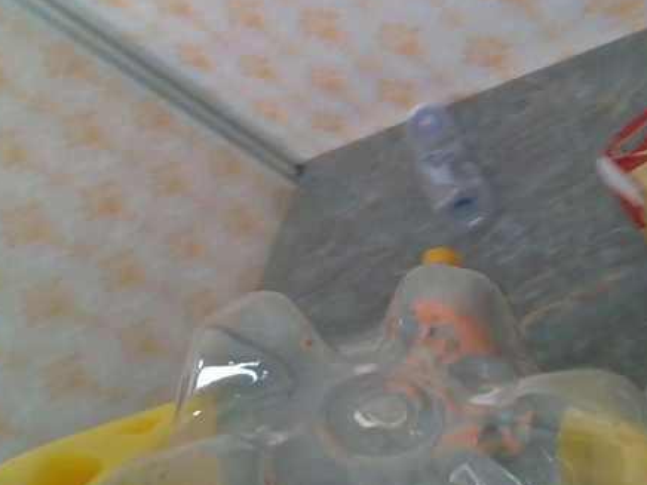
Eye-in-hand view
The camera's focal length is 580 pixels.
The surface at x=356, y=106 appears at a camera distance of 74.7 cm.
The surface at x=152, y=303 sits 80.8 cm from the camera.
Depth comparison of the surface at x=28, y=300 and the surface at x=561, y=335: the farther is the surface at x=28, y=300.
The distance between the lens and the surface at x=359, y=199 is 71.0 cm.
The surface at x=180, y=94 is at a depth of 83.6 cm.
